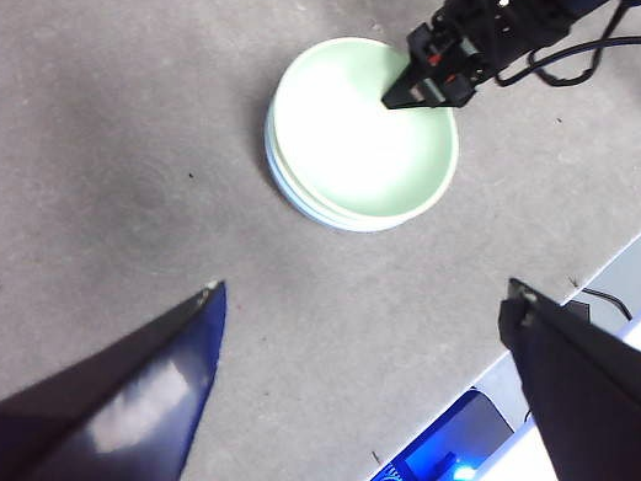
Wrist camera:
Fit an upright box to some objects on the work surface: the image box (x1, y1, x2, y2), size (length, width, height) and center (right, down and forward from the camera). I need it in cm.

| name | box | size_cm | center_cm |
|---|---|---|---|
| light blue bowl | [263, 107, 364, 233] | [10.6, 2.8, 5.0] | [-1.7, -3.6, 43.1] |

